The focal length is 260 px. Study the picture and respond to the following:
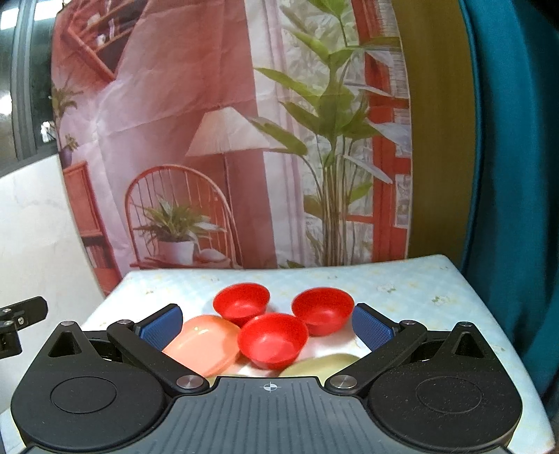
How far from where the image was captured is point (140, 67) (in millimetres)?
592

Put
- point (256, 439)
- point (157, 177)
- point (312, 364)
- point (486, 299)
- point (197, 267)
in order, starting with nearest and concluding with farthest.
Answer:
point (256, 439) → point (312, 364) → point (486, 299) → point (157, 177) → point (197, 267)

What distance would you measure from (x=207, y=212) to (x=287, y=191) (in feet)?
0.82

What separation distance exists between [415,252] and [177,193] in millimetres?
734

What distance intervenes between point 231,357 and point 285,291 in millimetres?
241

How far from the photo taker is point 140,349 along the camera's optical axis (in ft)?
0.23

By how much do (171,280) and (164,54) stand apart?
67.3 cm

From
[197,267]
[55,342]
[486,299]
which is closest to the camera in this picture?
[55,342]

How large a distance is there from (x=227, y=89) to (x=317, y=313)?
0.59 meters

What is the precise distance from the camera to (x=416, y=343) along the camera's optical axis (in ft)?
0.24

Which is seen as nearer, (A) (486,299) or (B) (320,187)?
(A) (486,299)

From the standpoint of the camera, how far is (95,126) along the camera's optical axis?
70.3cm

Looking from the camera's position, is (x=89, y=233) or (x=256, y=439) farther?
(x=89, y=233)

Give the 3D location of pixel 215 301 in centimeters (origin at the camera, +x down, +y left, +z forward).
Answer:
(11.8, 10.7, 52.7)

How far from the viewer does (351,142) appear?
1.964 feet

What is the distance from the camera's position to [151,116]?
0.66m

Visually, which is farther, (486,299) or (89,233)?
(89,233)

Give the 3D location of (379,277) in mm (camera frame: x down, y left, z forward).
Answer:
(81, -278, 606)

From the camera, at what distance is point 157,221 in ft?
2.68

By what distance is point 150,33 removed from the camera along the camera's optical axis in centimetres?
53.6

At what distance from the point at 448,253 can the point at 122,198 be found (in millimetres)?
1111

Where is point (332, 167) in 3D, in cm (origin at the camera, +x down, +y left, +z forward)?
(-19.6, -16.6, 63.9)

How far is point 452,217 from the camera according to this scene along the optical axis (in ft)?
2.14
